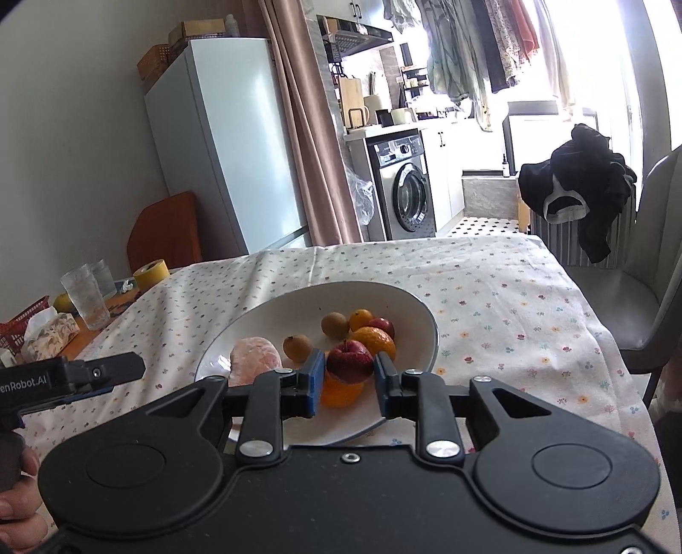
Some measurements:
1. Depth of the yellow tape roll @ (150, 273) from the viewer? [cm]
56.4 centimeters.
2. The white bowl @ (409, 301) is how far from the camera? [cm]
27.9 centimeters.
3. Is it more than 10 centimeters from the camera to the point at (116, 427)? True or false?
False.
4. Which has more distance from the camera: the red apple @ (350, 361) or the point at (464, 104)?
The point at (464, 104).
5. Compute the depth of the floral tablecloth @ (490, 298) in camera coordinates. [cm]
30.7 centimeters.
